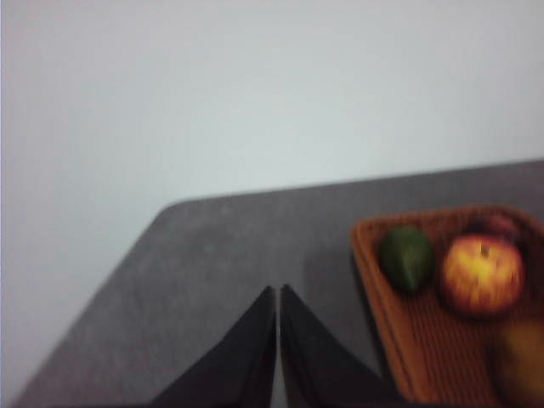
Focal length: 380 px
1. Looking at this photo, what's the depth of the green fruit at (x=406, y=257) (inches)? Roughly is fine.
I'd estimate 15 in.
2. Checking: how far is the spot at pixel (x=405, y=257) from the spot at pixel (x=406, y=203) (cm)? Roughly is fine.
About 26 cm, straight-line.
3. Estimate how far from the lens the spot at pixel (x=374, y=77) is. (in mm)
Roughly 668 mm from the viewpoint.
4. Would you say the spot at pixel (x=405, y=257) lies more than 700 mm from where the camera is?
nope
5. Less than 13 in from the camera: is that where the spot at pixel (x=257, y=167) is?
nope
